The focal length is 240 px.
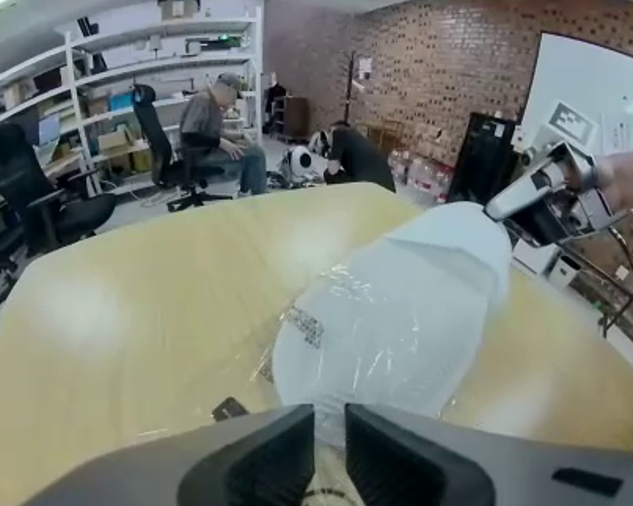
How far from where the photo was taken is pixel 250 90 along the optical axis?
2.55 meters

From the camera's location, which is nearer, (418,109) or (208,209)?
(208,209)

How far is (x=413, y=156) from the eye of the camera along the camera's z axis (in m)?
2.78

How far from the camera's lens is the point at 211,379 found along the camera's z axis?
0.415ft

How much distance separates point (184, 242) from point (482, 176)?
7.528 ft

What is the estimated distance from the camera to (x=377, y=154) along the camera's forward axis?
5.702 ft

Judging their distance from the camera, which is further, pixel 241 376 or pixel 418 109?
pixel 418 109

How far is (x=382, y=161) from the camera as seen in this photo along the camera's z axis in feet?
5.74

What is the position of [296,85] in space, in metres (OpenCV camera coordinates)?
(-0.523, -4.135, 5.370)

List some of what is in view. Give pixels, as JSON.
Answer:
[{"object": "plastic bag", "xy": [365, 338]}]

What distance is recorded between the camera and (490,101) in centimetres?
186.8

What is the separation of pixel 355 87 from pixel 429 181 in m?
2.14

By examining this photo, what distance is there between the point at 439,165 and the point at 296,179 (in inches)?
62.06

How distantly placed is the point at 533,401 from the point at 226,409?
201 mm

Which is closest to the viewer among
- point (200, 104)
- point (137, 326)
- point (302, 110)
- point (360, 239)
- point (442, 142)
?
point (137, 326)

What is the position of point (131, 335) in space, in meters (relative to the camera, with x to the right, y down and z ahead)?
(-0.143, 0.058, 0.149)

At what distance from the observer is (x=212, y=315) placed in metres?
0.17

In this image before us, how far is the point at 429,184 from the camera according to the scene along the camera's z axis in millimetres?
2378
